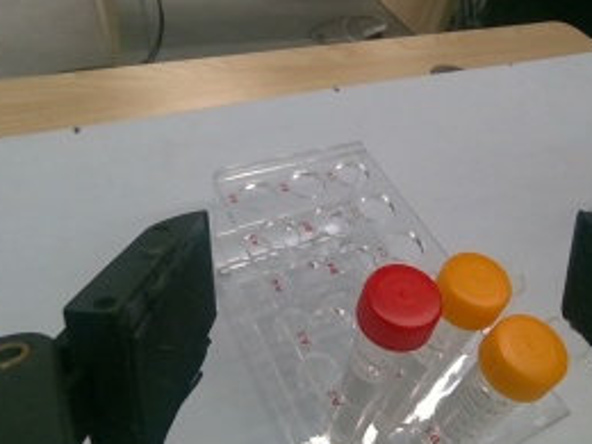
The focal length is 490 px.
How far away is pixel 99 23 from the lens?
72.22 inches

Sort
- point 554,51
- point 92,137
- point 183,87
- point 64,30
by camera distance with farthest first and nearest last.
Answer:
point 64,30 > point 554,51 > point 183,87 > point 92,137

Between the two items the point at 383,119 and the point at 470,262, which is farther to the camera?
the point at 383,119

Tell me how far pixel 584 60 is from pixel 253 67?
1.152 ft

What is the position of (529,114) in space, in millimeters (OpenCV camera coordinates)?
(207, -95, 422)

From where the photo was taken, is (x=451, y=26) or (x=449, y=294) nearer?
(x=449, y=294)

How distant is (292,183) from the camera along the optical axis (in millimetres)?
229

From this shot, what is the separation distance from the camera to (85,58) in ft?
5.498

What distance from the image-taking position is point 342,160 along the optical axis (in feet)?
0.795

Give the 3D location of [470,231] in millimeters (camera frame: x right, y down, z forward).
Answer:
(116, 6, 318)

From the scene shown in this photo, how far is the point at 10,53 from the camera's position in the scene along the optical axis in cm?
165.1

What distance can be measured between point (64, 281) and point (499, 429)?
219mm

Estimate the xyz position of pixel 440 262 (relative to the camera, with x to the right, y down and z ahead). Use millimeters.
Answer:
(62, 18, 206)

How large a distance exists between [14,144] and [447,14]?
1827 millimetres

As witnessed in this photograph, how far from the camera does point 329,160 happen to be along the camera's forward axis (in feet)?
0.792

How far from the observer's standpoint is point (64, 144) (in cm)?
33.5

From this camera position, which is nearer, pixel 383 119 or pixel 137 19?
pixel 383 119

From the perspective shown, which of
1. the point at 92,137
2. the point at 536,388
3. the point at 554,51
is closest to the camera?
the point at 536,388

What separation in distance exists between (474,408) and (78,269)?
0.213 meters

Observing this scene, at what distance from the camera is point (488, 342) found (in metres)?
0.125

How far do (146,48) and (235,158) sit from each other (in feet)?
4.947

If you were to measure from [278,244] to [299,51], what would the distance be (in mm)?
336

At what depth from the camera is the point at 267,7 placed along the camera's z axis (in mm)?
2019
